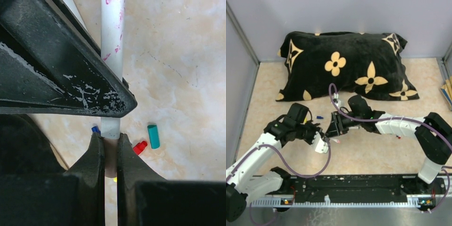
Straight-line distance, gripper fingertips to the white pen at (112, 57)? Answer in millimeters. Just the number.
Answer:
63
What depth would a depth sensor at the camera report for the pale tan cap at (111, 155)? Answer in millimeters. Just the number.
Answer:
132
